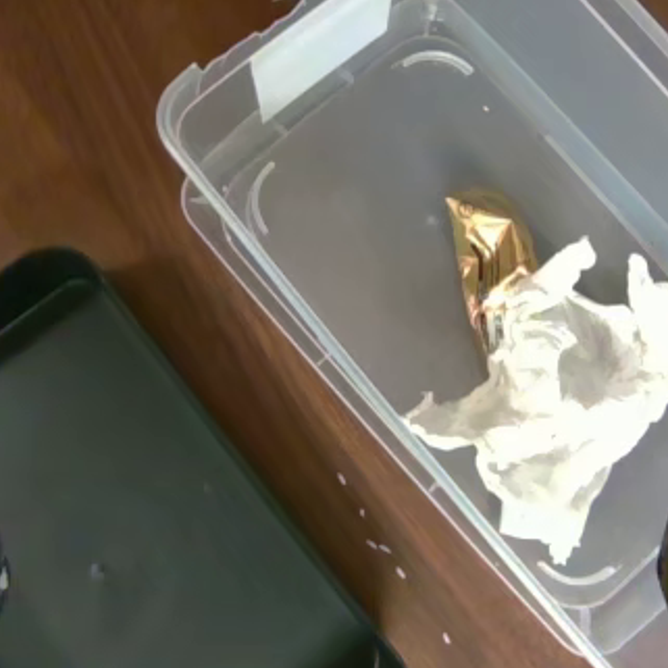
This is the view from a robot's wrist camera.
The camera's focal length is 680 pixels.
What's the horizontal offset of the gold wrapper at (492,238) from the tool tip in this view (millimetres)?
Right by 75 mm.
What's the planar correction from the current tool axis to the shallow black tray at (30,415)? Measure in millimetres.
Left by 154 mm, then down by 126 mm.
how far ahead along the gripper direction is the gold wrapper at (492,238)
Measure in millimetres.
Around 242 mm.
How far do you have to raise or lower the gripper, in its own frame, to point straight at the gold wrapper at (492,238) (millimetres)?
Down by 46 mm.
